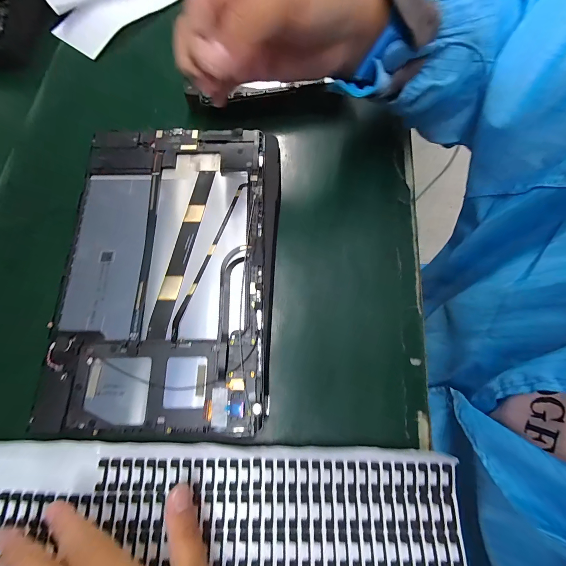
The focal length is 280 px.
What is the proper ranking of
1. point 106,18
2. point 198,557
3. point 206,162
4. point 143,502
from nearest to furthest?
1. point 198,557
2. point 143,502
3. point 206,162
4. point 106,18

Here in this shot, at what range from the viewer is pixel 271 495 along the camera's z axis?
18.3cm

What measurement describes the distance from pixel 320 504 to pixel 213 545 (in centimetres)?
7.2

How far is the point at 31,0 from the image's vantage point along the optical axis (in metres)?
0.31

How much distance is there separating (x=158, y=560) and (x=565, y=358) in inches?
10.25

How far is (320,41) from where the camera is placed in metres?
0.16

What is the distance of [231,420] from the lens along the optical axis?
17.5 cm

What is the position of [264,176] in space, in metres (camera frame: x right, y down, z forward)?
(-0.016, -0.089, 0.230)

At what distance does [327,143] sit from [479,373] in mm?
253

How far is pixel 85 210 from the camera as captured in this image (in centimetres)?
22.0

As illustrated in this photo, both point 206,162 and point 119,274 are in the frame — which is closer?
point 119,274

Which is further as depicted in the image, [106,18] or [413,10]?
[106,18]

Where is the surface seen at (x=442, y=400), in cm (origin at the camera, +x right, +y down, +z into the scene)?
(13.6, 10.1, 23.8)

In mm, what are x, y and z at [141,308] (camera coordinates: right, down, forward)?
(-103, 18, 197)

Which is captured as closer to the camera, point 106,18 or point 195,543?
point 195,543

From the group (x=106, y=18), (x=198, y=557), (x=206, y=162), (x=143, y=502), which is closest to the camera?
(x=198, y=557)

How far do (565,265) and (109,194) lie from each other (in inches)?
12.31

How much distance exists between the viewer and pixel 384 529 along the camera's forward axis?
0.588 feet

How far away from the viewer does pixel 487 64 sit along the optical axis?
19.4cm

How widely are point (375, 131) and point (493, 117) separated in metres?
0.10

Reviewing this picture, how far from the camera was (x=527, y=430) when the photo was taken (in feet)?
0.53

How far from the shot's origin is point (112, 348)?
0.19 meters

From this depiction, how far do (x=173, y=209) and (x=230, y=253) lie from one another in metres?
0.06
